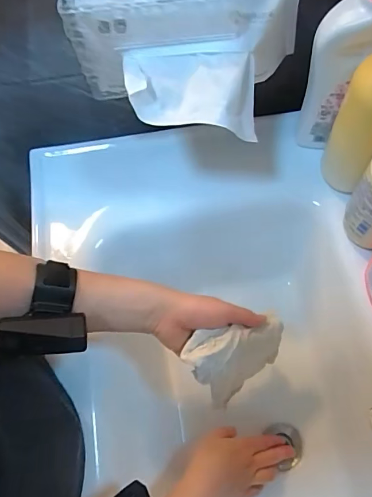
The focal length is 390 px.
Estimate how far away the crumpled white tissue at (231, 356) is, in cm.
49.0
